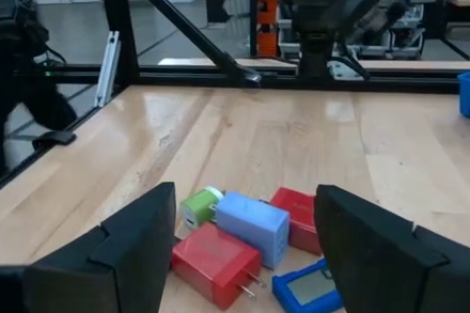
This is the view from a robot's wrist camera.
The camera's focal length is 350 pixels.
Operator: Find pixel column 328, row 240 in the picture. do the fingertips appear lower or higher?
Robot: In the picture, the fingertips appear higher than pixel column 328, row 240.
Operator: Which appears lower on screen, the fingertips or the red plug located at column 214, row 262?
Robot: In the 2D image, the red plug located at column 214, row 262 appears lower than the fingertips.
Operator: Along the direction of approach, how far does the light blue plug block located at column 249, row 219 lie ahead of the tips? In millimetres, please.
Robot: About 137 millimetres, forward only.
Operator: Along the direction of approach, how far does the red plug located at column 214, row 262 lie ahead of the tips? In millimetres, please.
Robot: About 114 millimetres, forward only.
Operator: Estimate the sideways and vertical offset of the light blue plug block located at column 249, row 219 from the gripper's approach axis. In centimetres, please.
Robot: Shift 2.1 centimetres right and 10.2 centimetres down.
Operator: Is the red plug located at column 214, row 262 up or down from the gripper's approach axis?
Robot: You'd move down.
